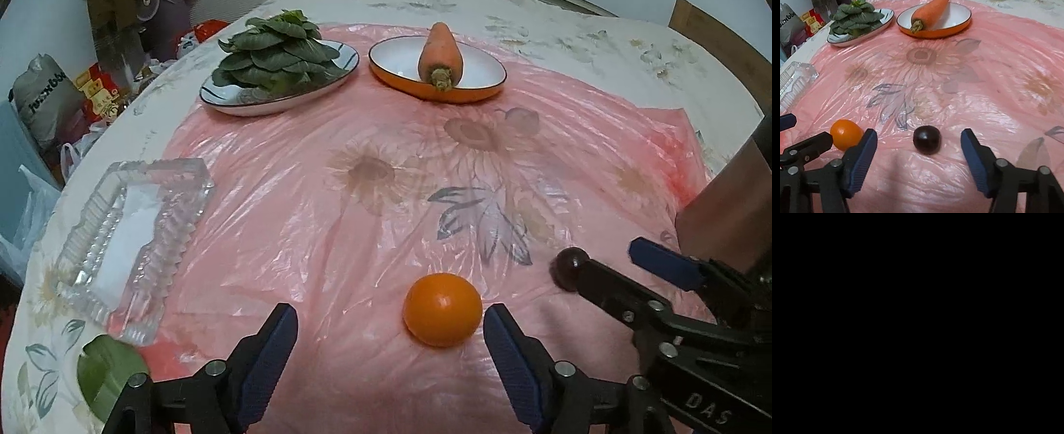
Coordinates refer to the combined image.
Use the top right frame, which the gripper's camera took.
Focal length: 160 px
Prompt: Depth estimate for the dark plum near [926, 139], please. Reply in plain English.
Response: The camera sees the dark plum near [926, 139] at a depth of 14.7 cm.

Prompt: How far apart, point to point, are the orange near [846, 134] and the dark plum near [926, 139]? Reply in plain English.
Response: The actual distance between the orange near [846, 134] and the dark plum near [926, 139] is close to 8.9 cm.

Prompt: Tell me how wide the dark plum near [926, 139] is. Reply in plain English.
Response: To grasp the dark plum near [926, 139], the gripper must open about 2.8 cm.

